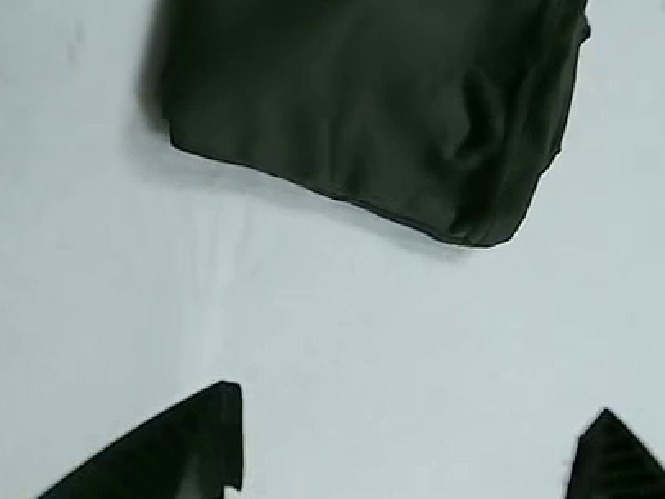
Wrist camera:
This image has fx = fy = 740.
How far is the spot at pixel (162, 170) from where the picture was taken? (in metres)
About 0.291 metres.
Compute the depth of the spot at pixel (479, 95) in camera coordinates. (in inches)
12.2 inches.
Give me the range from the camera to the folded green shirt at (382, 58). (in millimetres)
I'd say 297 millimetres.
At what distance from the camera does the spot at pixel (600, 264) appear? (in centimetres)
I'd say 35.3 centimetres.
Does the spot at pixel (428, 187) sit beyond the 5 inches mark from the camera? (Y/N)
Y.
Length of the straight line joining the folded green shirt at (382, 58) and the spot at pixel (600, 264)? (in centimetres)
I'd say 14.4 centimetres.
